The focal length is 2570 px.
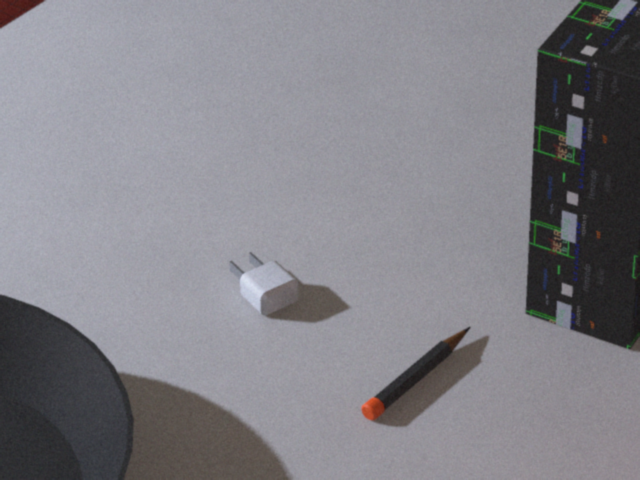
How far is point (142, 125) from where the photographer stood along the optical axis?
4.966 ft

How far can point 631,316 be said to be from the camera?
133.5 centimetres

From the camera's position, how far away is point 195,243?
142.5 centimetres

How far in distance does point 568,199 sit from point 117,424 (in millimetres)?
258

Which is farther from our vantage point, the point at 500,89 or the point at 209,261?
the point at 500,89

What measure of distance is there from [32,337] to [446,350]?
0.706 feet

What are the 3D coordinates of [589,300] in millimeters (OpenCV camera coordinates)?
(141, 32, 1343)

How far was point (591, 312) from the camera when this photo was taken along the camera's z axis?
1.347 metres

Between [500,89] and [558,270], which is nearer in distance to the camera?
[558,270]

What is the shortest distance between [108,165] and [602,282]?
316 millimetres

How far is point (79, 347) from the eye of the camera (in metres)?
1.294

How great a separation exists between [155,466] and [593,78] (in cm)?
29.1

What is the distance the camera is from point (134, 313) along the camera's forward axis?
1.379 meters

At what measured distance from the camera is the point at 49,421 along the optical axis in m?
1.307

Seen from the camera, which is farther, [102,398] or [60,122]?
[60,122]

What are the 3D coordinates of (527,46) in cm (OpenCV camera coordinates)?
(12.7, -11.9, 157.2)

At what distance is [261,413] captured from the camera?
131.5 centimetres

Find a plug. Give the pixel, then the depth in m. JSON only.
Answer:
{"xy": [266, 285], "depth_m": 1.370}
